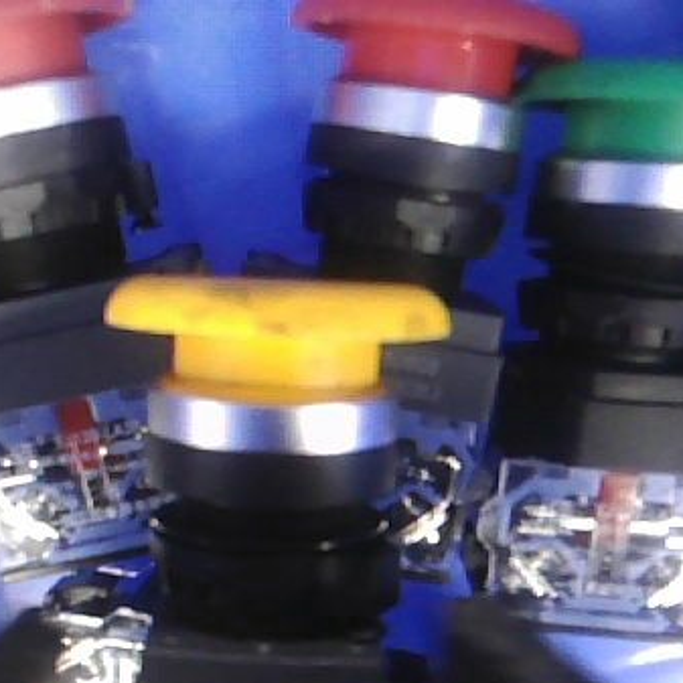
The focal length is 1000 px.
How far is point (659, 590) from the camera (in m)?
0.14
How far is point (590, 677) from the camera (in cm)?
10.2
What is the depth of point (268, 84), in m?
0.16
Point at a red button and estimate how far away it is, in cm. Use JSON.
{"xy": [438, 45], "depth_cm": 12.5}
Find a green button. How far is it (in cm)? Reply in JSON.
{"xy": [633, 110], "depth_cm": 13.3}
